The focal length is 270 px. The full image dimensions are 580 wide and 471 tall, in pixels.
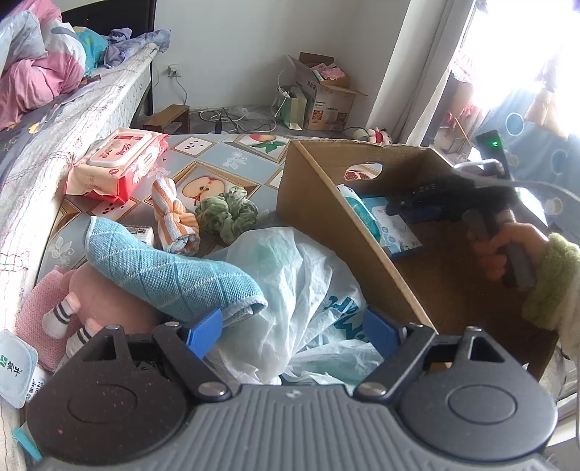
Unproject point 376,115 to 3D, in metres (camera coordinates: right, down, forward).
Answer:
(0.547, -0.857, 1.555)

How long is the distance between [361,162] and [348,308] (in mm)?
278

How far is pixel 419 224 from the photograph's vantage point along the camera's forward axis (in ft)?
1.410

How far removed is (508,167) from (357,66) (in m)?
1.740

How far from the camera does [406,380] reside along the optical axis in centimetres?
6.4

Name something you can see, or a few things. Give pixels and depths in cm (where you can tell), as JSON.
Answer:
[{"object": "small milk carton", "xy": [16, 370]}, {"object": "cardboard box", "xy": [326, 214], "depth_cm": 27.8}, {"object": "green cloth", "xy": [227, 214], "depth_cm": 33.5}, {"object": "orange striped cloth", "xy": [174, 221], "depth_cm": 28.2}, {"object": "bed", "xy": [57, 122]}, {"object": "red wipes pack", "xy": [120, 159], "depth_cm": 33.7}]

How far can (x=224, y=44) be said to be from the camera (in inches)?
54.84

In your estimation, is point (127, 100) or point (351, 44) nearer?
point (127, 100)

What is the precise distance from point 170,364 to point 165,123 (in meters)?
1.420

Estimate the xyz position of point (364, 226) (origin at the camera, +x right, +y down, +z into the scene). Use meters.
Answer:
(0.064, -0.018, 0.237)

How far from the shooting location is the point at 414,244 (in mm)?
391

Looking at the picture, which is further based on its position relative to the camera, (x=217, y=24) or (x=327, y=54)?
(x=327, y=54)

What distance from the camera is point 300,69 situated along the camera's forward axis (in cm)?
158.1

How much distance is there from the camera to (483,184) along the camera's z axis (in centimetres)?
24.2

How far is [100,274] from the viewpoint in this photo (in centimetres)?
19.0

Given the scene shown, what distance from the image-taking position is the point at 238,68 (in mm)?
1568

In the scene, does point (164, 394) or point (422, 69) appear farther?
point (422, 69)

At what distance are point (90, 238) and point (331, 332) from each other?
0.222 meters
